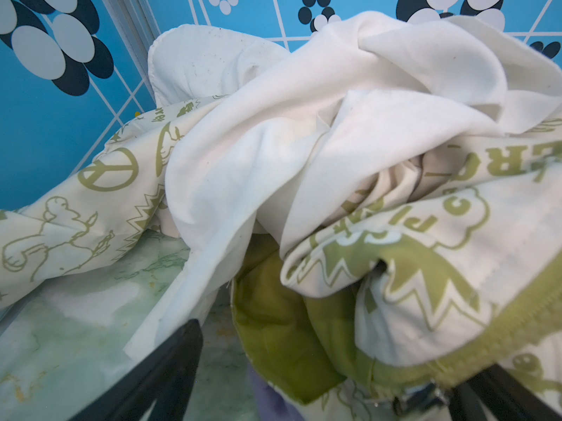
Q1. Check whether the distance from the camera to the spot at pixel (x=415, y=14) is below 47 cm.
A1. yep

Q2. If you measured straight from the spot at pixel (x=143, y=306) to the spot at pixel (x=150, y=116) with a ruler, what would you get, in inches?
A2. approximately 7.8 in

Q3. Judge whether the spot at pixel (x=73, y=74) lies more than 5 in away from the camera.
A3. yep

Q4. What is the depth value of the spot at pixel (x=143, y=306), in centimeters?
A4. approximately 19.8 cm

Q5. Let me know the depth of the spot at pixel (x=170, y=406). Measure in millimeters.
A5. approximately 88 mm

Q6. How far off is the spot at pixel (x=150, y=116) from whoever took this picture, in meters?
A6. approximately 0.290 m

